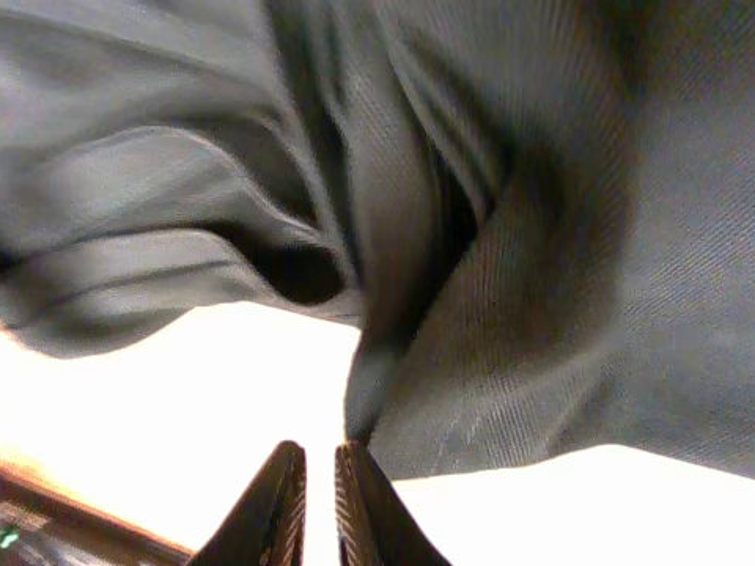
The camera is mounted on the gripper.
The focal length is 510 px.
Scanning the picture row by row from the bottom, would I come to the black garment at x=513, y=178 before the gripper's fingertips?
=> No.
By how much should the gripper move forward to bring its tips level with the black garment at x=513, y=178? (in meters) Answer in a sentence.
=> The forward offset of the black garment at x=513, y=178 from the gripper's fingertips along the tool axis is 0.03 m.
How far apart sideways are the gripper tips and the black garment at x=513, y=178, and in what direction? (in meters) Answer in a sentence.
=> To line the gripper up with the black garment at x=513, y=178, it needs to move 0.04 m to the right.
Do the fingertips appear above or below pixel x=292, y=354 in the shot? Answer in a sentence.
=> In the shot, the fingertips are below pixel x=292, y=354.
